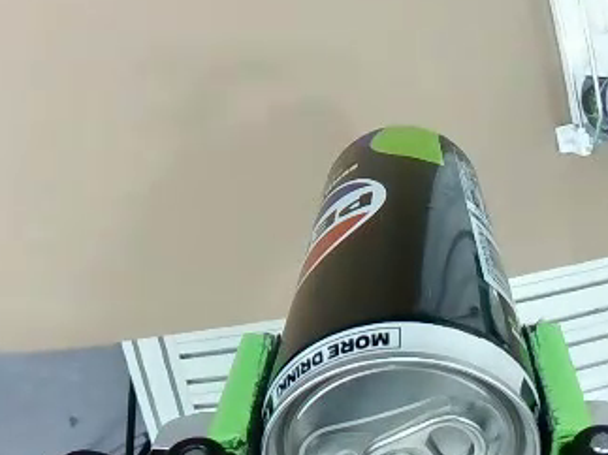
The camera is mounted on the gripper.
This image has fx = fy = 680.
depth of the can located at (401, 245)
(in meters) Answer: around 0.142 m
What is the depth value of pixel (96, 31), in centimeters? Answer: around 48.1 cm
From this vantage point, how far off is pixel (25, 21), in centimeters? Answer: around 48.3 cm
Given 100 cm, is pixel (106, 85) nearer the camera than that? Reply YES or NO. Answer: YES
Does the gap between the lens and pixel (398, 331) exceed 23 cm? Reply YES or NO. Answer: NO
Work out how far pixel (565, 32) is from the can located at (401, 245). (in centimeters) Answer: around 37.1 cm
